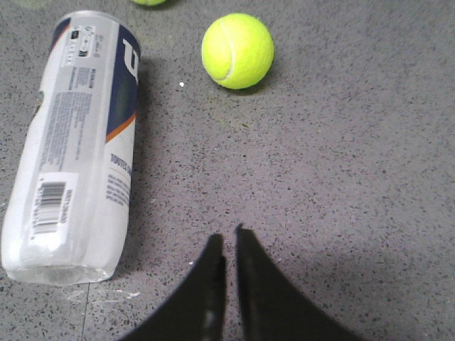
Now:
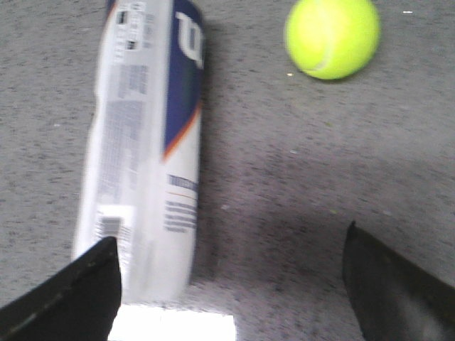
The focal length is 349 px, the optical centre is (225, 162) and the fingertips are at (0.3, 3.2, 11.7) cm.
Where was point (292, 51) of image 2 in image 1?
[206, 65]
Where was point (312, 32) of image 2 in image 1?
[218, 45]
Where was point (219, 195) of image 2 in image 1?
[147, 191]
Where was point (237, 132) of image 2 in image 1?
[164, 138]
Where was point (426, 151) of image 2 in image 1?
[328, 138]
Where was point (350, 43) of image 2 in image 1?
[249, 51]
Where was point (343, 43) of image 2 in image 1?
[244, 51]
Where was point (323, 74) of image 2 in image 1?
[233, 81]
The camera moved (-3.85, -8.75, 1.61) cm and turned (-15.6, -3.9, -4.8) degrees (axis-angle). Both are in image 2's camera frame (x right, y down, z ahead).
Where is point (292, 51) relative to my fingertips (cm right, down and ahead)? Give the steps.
Same point in image 1: (206, 65)
Lens distortion: small
With the camera's turn undone = (206, 65) rotated by (15.6, 3.9, 4.8) degrees = (243, -49)
Shift in y = -49 - 51 = -100 px
Pixels from centre = -49 - 162 = -211 px
Depth = (focal length × move down - pixels from centre × move ahead) / shift = (349 × (-8.75) - (-211) × 1.61) / (-100) = (-3053.75 - (-339.71)) / (-100) = -2714.04 / (-100) = 27.1 cm
Right of the camera = (x - centre x) × depth / focal length = (292 - 225) × 27.1 / 349 = 5.2 cm
Down from the camera = (y - centre y) × depth / focal length = (51 - 162) × 27.1 / 349 = -8.6 cm
Offset = (right, down, depth) - fingertips = (5.2, -8.6, 27.1) - (0.3, 3.2, 11.7) = (4.9, -11.8, 15.4) cm
Would the fingertips close on that exact spot? no
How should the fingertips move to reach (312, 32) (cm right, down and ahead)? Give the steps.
Same point in image 1: (218, 45)
Lens distortion: small
With the camera's turn undone = (218, 45) rotated by (15.6, 3.9, 4.8) degrees = (258, -74)
Shift in y = -74 - 32 = -106 px
Pixels from centre = -74 - 162 = -236 px
Depth = (focal length × move down - pixels from centre × move ahead) / shift = (349 × (-8.75) - (-236) × 1.61) / (-106) = (-3053.75 - (-379.96)) / (-106) = -2673.79 / (-106) = 25.2 cm
Right of the camera = (x - centre x) × depth / focal length = (312 - 225) × 25.2 / 349 = 6.3 cm
Down from the camera = (y - centre y) × depth / focal length = (32 - 162) × 25.2 / 349 = -9.4 cm
Offset = (right, down, depth) - fingertips = (6.3, -9.4, 25.2) - (0.3, 3.2, 11.7) = (6.0, -12.6, 13.5) cm
Would the fingertips close on that exact spot? no
